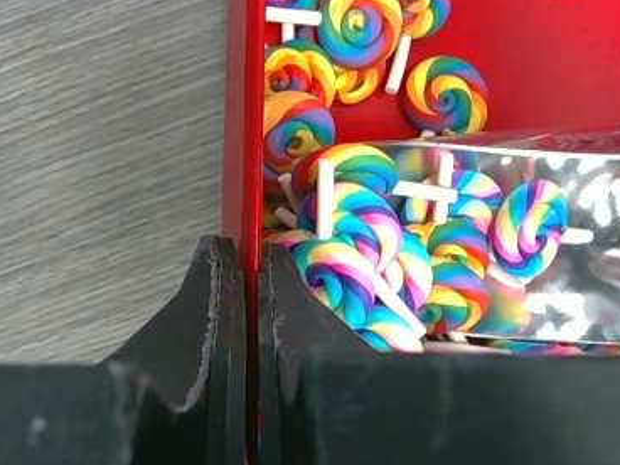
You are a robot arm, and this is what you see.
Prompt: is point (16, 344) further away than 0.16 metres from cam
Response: yep

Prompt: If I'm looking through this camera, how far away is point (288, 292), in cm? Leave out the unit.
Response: 11.1

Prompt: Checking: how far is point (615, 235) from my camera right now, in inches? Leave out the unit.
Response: 6.4

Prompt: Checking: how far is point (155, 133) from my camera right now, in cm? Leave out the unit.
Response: 21.3

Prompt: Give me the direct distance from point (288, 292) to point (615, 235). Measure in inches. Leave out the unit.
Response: 3.7

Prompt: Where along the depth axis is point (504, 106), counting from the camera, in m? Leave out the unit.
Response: 0.204

